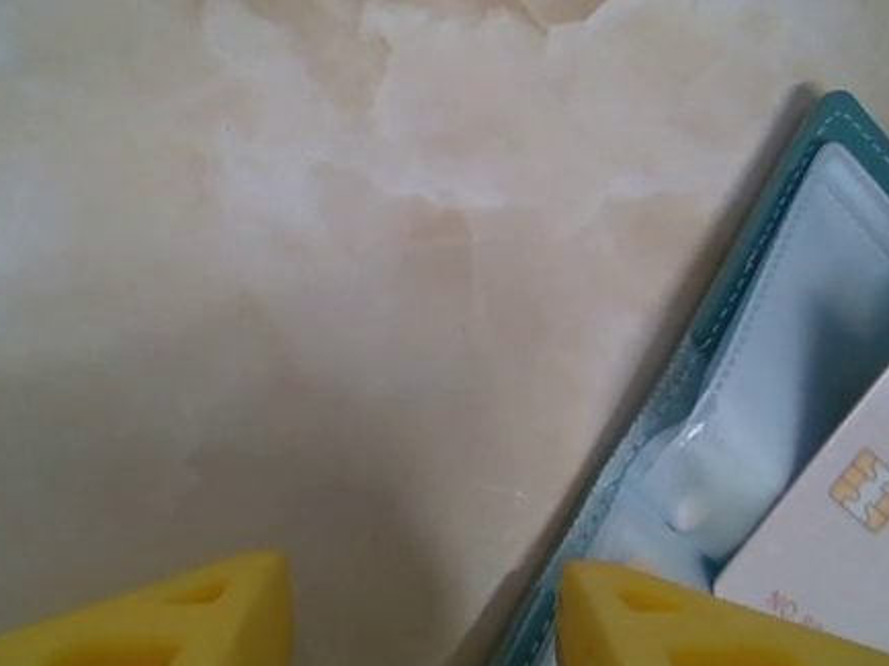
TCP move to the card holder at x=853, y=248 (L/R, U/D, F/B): Right 7.3 centimeters, then up 2.0 centimeters, then forward 5.8 centimeters.
